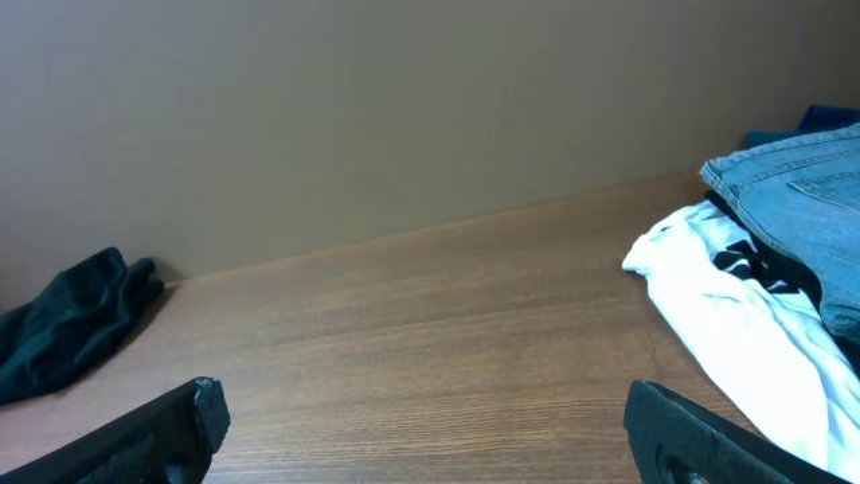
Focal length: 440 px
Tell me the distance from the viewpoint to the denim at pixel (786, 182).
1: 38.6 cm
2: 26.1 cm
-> 1
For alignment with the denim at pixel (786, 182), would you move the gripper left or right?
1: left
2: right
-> 2
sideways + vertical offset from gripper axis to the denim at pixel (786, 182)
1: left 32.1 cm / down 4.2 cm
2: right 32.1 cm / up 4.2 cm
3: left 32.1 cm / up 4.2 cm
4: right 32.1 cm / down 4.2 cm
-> 4
